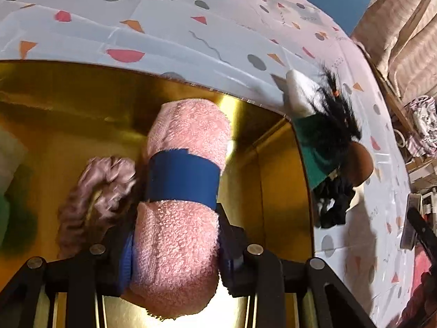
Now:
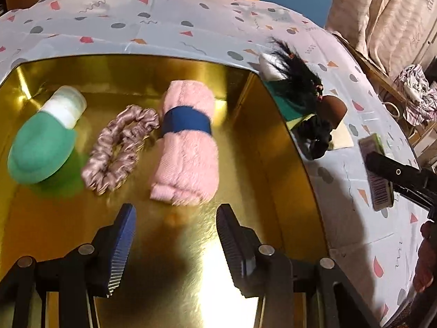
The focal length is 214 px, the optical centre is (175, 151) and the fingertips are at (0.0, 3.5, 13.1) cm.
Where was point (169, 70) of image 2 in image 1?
[160, 88]
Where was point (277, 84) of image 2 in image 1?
[307, 124]
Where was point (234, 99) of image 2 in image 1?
[248, 140]
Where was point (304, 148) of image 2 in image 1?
[316, 212]
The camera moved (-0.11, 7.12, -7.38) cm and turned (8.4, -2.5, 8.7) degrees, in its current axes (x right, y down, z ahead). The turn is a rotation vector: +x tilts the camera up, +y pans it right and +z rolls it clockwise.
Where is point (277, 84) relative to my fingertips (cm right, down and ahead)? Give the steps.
Same point in image 1: (307, 124)
Lens distortion: too large to triangulate
Estimated depth ≈ 25.4 cm
Right of the camera ≈ 13.7 cm
Down from the camera ≈ -9.1 cm
From the fingertips = (right, down, depth) − fingertips = (13.7, -9.1, 25.4) − (0.0, 3.5, 13.1) = (13.7, -12.6, 12.3) cm
Between the fingers? no
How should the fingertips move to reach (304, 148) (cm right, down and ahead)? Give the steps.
Same point in image 1: (316, 212)
Lens distortion: too large to triangulate
Estimated depth ≈ 24.4 cm
Right of the camera ≈ 16.9 cm
Down from the camera ≈ -0.4 cm
From the fingertips = (right, down, depth) − fingertips = (16.9, -0.4, 24.4) − (0.0, 3.5, 13.1) = (16.9, -3.9, 11.3) cm
Between the fingers? no
